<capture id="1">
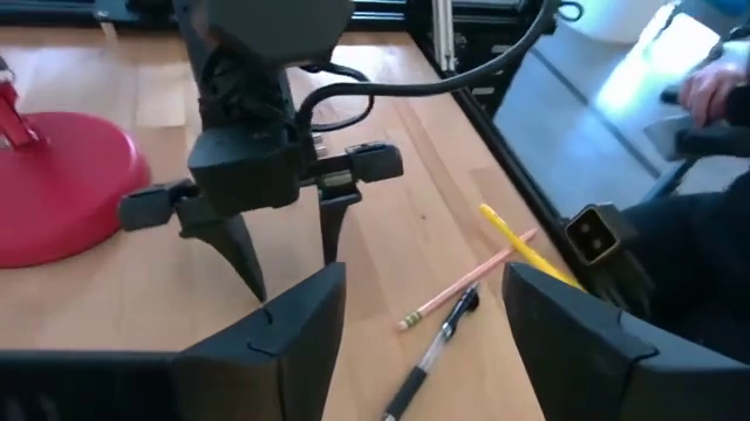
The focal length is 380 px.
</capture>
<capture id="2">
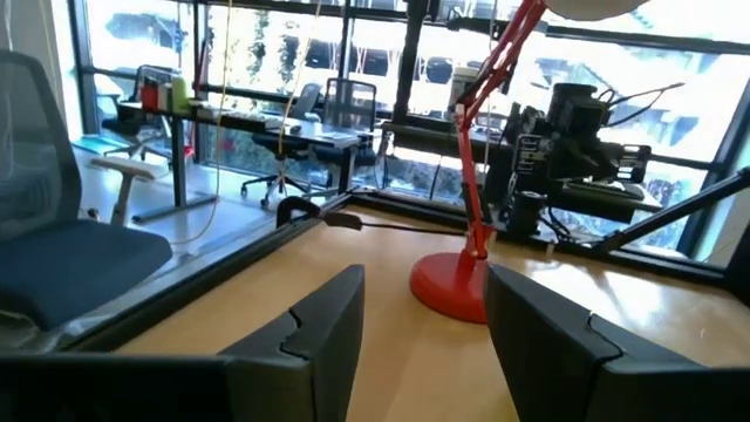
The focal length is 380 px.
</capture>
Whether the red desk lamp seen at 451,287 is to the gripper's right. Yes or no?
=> Yes
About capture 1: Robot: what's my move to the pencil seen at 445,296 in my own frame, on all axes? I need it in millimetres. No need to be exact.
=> 48 millimetres to the right; 125 millimetres down; 189 millimetres forward
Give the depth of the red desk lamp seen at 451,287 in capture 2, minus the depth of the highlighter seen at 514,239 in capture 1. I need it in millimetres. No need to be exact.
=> 111 millimetres
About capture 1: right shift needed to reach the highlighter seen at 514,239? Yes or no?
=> Yes
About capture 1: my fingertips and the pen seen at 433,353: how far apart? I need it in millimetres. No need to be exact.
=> 209 millimetres
